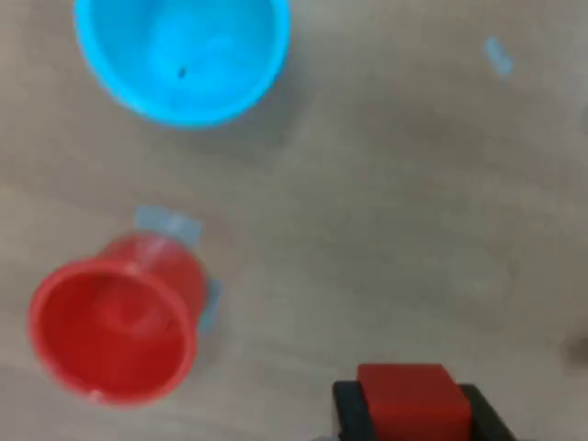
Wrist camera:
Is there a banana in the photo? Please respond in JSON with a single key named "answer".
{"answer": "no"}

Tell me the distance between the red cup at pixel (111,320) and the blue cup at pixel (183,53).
0.188 m

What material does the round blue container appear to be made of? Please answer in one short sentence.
It appears to be made of plastic.

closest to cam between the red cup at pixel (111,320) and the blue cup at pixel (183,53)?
The blue cup

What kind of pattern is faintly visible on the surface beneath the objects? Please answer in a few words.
A faint wood-grain pattern

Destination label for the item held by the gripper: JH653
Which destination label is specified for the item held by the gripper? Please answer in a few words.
JH653

